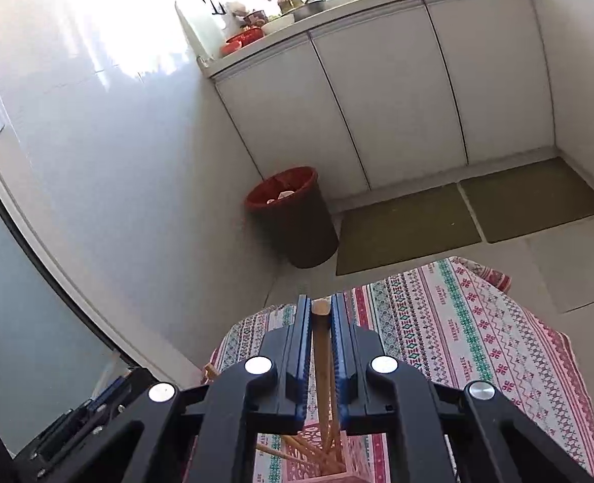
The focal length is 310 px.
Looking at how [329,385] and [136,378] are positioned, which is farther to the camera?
[136,378]

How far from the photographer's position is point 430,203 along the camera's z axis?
1114 mm

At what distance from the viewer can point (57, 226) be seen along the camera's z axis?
1.222 feet

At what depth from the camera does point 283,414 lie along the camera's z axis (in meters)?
0.070

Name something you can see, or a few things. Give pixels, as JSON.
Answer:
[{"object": "pink holder", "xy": [327, 471]}]

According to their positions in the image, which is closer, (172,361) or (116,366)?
(116,366)

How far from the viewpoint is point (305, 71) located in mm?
958

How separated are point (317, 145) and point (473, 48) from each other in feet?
2.236

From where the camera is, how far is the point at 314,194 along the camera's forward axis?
3.361 ft

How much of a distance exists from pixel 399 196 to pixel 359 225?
211 millimetres

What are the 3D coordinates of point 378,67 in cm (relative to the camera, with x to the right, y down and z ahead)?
(26.3, -57.9, 89.9)

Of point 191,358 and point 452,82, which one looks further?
point 452,82

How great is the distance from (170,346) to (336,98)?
0.914m

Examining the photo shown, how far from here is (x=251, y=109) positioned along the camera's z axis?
108.7 cm

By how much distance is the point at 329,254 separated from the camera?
1.149 m

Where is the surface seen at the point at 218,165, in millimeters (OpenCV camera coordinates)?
(-266, -253, 1008)

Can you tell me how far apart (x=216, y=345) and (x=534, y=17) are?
4.829 feet

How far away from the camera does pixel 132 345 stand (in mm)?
457
